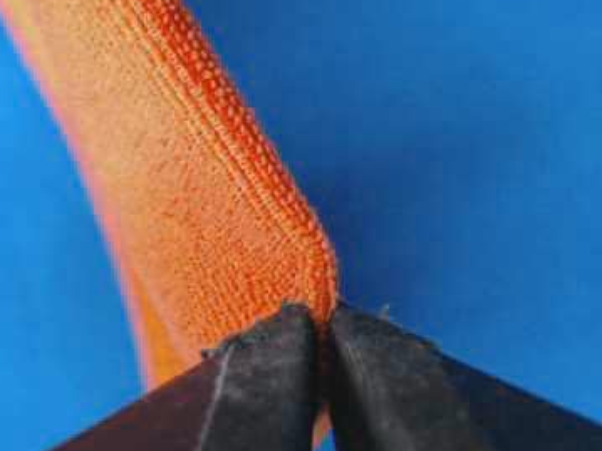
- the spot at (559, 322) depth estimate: 308mm
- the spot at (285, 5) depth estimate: 342mm
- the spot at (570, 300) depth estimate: 310mm
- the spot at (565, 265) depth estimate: 312mm
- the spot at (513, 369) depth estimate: 305mm
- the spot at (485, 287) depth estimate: 313mm
